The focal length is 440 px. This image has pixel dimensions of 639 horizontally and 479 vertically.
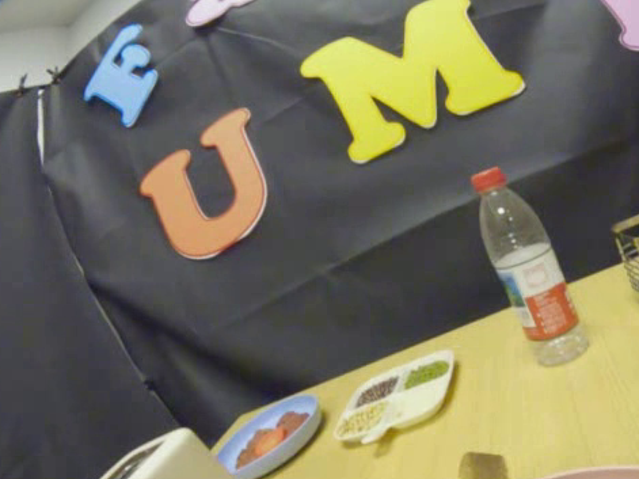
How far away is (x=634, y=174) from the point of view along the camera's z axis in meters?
0.639

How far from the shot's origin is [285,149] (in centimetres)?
88.1

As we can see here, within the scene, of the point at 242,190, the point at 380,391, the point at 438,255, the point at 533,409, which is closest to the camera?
the point at 533,409

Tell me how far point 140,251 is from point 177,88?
44.6cm

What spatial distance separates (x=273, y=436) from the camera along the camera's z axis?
529 millimetres

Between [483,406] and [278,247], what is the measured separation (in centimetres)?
58.5

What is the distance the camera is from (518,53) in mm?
705

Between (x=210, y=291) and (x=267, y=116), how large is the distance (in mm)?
428

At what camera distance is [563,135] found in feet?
2.241

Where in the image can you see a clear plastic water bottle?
[531, 272]

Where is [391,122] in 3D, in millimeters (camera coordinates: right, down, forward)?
(116, -256, 803)

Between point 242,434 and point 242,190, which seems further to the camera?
point 242,190

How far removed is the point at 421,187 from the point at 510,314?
1.037ft

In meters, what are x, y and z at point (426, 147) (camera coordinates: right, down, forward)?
(0.182, -0.199, 0.780)

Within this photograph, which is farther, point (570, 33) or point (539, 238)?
point (570, 33)

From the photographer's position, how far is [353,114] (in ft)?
2.719

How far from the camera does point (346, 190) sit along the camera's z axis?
0.834m

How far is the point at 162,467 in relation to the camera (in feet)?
0.748
